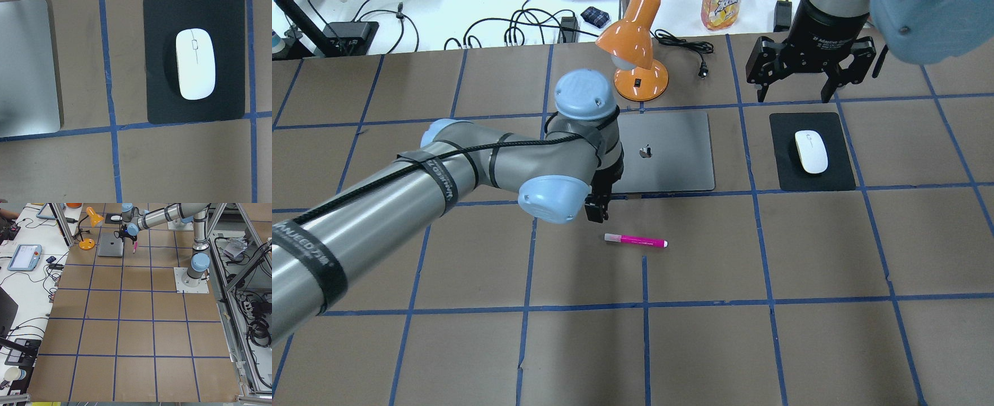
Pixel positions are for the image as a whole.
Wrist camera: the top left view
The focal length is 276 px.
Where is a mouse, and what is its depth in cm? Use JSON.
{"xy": [195, 63], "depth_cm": 42.7}
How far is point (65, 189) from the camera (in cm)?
47.8
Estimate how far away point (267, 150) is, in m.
0.474
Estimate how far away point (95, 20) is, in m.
0.442
